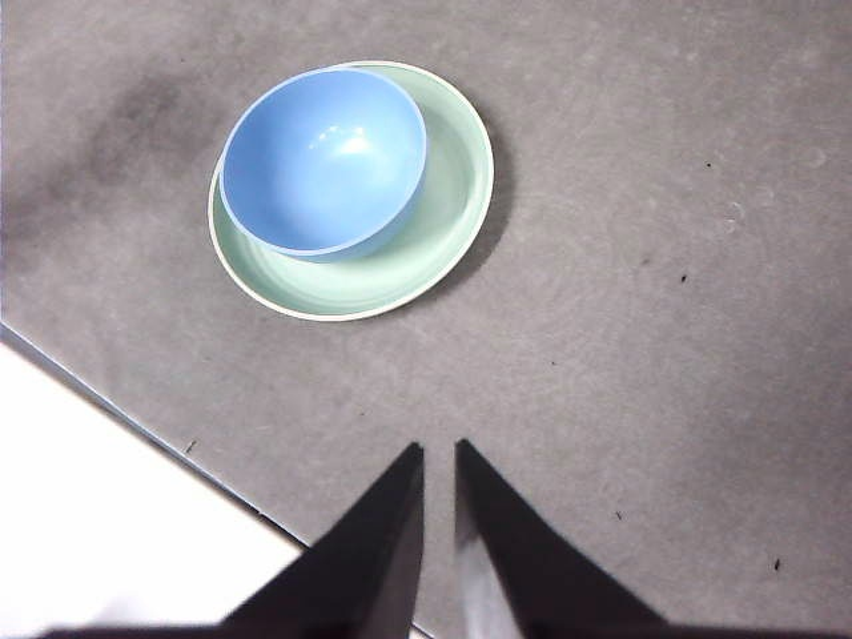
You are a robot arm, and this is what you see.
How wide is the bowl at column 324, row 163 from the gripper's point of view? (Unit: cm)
Best guess: 12.8 centimeters.
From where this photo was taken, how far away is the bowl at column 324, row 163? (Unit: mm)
Close to 430 millimeters.
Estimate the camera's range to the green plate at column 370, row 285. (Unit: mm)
399 millimeters from the camera.
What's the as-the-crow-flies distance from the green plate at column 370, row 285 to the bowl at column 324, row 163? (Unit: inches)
That's roughly 4.0 inches.
